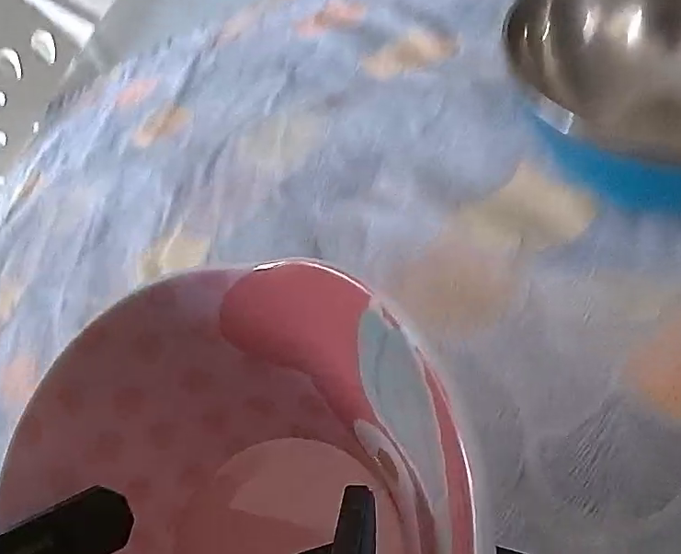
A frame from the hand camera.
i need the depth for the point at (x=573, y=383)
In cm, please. Maybe 18.0 cm.
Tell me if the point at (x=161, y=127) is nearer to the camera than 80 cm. Yes.
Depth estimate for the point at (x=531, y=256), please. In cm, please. Close to 21.0 cm.
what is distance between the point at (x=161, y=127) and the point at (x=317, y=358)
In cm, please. It comes to 31.5 cm.
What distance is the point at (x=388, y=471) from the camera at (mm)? About 140 mm.
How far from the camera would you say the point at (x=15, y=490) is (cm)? Close to 13.9 cm.
